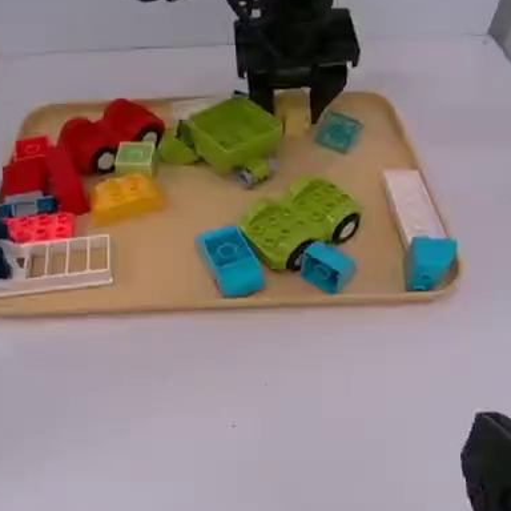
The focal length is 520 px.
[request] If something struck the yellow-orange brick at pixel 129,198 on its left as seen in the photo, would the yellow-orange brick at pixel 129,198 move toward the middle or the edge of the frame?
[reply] The middle
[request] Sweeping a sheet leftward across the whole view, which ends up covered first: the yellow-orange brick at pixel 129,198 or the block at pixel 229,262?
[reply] The block
